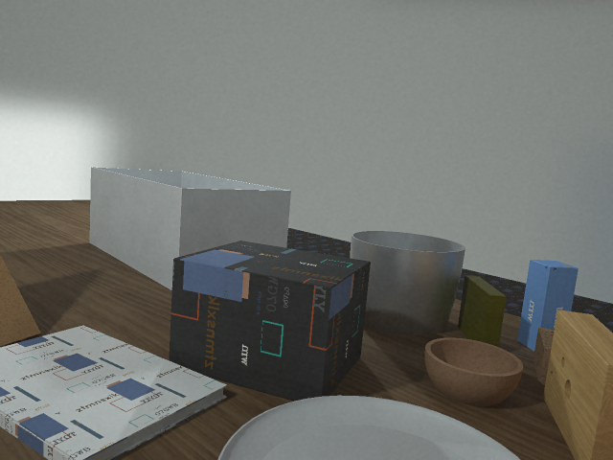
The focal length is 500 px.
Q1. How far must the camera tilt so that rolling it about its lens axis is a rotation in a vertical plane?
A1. about 9°

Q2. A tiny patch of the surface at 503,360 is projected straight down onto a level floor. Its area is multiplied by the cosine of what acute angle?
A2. about 83°

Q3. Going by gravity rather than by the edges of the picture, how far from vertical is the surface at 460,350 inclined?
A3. about 9°

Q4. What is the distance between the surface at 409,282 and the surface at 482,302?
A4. about 3 inches

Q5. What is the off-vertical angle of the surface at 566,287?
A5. about 0°

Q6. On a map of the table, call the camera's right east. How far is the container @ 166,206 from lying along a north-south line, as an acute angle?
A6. about 41°

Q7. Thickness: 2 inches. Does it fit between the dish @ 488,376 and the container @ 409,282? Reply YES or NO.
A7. YES

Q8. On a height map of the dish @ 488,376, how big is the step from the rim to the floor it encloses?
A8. about 1 inch

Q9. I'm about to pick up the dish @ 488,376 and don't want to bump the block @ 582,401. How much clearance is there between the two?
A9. about 1 inch

